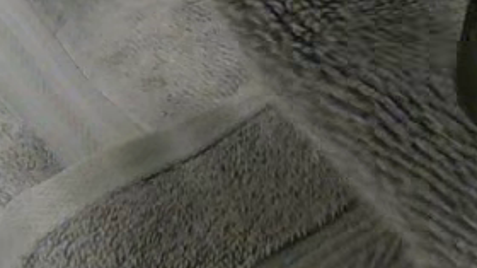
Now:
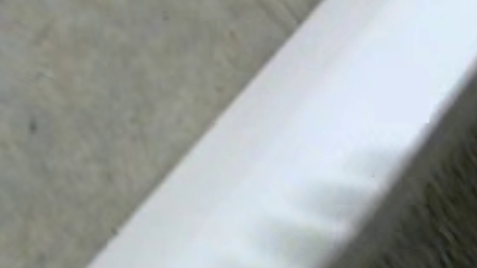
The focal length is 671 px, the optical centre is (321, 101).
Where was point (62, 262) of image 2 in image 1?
out of view
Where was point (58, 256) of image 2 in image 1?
out of view
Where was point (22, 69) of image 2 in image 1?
out of view
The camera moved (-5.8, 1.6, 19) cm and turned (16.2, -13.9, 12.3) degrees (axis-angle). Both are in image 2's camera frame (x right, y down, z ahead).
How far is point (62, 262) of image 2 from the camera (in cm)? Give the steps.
In image 1: out of view, so can't triangulate
Estimated depth ≈ 49.8 cm
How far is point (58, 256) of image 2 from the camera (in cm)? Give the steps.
In image 1: out of view, so can't triangulate
Estimated depth ≈ 49.7 cm
